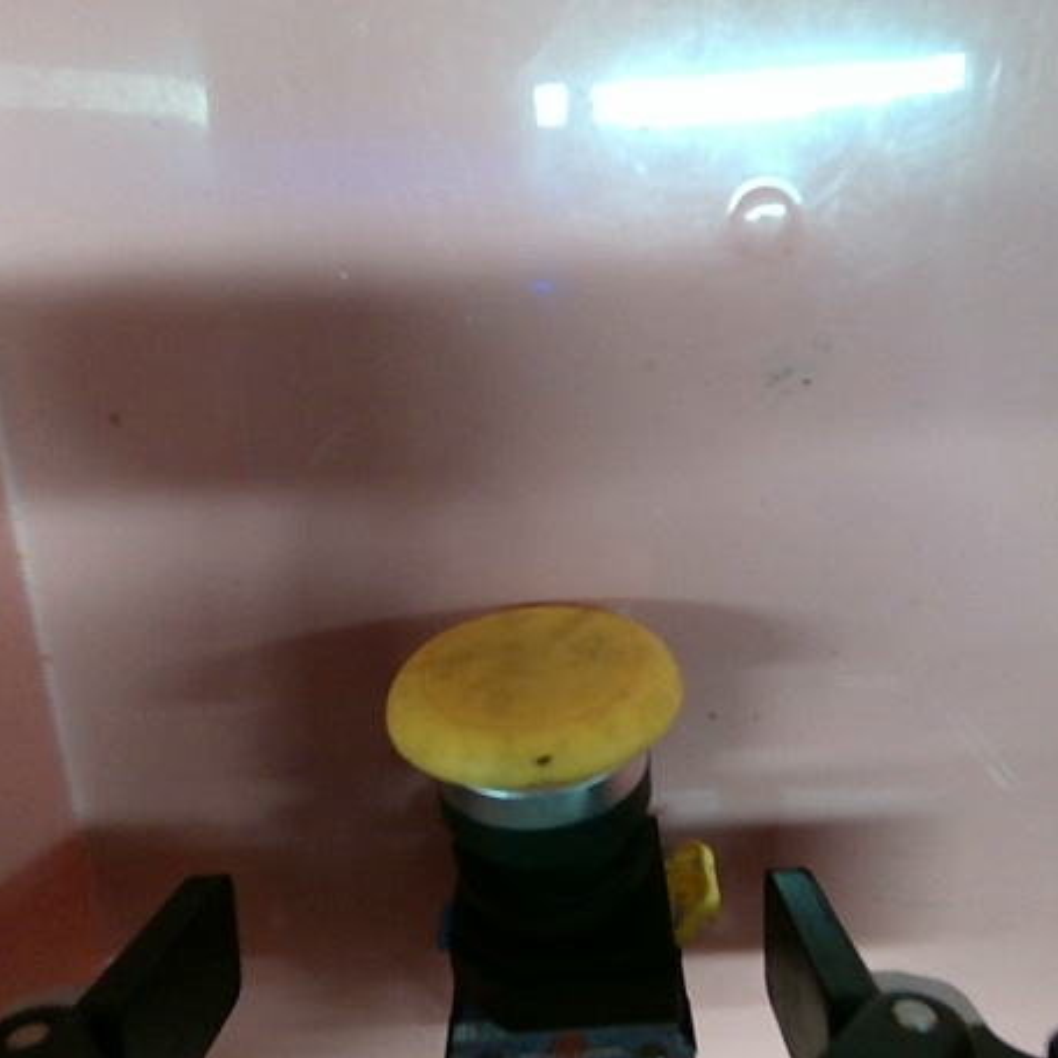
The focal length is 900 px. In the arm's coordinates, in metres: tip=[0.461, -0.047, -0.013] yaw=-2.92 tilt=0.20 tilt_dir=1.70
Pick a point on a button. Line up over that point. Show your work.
Button: pixel (538, 803)
Going straight down, the gripper lands at: (502, 889)
Offset right in the picture ≈ 0.009 m
Offset up in the picture ≈ 0.041 m
Picture right, in the arm's axes = (cos(yaw), sin(yaw)) = (cos(-2.92), sin(-2.92)) = (-0.976, -0.220)
Picture up, in the arm's axes = (-sin(yaw), cos(yaw)) = (0.220, -0.976)
Move = offset right × picture right + offset up × picture up = 0.009 × (-0.976, -0.220) + 0.041 × (0.220, -0.976) = (0.000, -0.042) m
Target = tip + move = (0.461, -0.047) + (0.000, -0.042) = (0.461, -0.089) m
Length of the move = √(0.000² + (-0.042)²) = 0.042 m
Lined up to begin with (within 0.02 m)? 0.042 ≥ 0.02, so no
